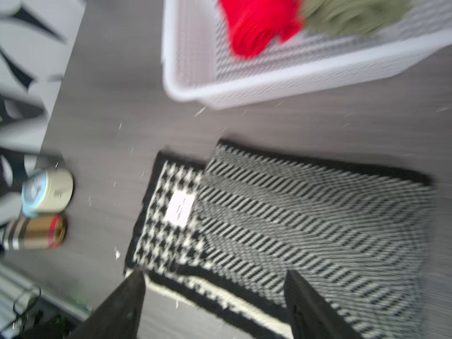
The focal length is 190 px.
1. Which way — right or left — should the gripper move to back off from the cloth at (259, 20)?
left
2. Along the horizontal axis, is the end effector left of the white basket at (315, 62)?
yes
